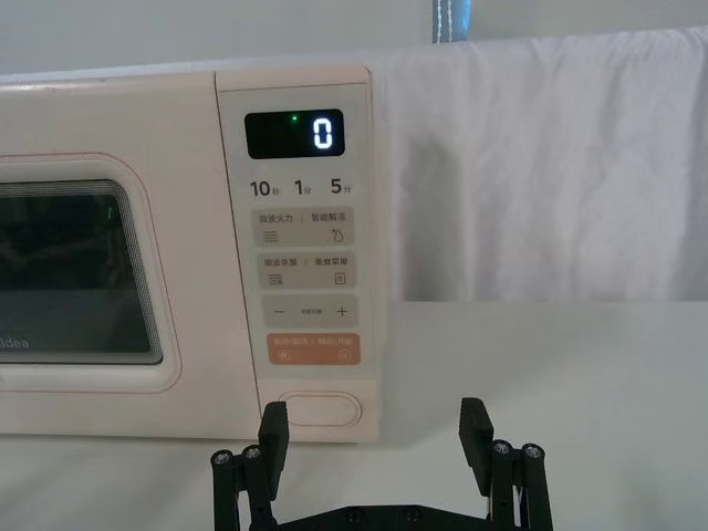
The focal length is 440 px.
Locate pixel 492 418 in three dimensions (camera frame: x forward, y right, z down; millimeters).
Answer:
(337, 109, 117)

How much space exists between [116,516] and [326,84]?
0.283 metres

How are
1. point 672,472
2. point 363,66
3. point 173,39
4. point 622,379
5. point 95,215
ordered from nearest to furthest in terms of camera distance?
point 363,66 < point 95,215 < point 672,472 < point 622,379 < point 173,39

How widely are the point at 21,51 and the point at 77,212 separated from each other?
77.2 cm

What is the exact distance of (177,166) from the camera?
0.793 feet

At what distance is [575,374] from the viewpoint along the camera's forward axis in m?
0.387

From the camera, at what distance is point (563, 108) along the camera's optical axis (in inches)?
20.87

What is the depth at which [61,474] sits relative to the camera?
0.980ft

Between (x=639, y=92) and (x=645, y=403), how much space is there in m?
0.376

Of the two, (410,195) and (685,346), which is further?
(410,195)

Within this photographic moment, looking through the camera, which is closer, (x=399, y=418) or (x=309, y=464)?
(x=309, y=464)

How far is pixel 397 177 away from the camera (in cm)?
57.9

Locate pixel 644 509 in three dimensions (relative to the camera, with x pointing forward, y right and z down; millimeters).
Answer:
(260, 175, 145)

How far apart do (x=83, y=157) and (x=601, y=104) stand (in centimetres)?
55.0

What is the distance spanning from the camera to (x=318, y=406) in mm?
291

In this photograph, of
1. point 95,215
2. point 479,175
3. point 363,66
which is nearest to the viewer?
point 363,66

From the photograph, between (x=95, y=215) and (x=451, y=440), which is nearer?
(x=95, y=215)

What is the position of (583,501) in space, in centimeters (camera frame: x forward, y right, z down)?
(26.6, 14.2, 14.4)

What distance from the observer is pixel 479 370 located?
397 mm

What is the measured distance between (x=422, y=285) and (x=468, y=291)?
2.61 inches

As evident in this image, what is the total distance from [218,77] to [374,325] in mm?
163

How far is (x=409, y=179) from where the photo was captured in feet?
1.897

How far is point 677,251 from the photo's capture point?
573 millimetres
